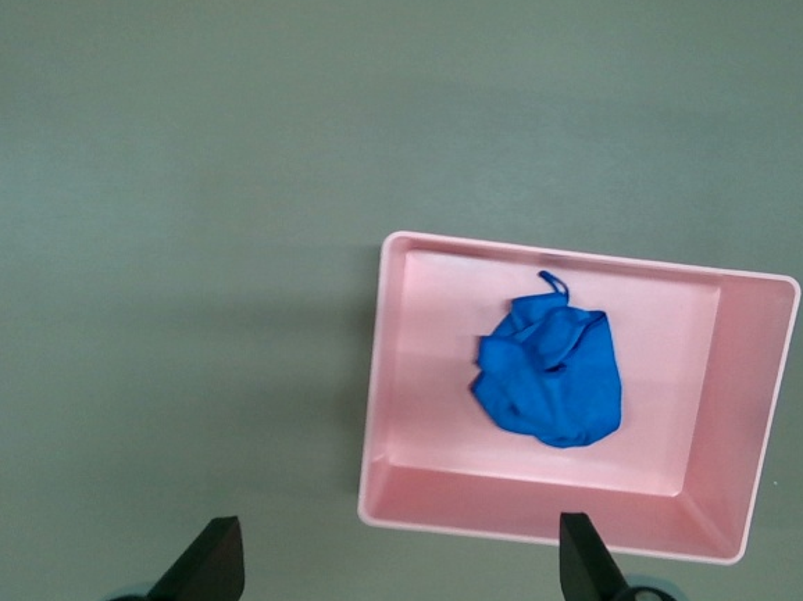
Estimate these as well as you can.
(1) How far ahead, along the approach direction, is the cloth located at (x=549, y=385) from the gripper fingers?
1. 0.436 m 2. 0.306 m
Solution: 2
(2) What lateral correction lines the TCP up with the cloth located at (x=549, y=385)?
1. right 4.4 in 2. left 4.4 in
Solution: 1
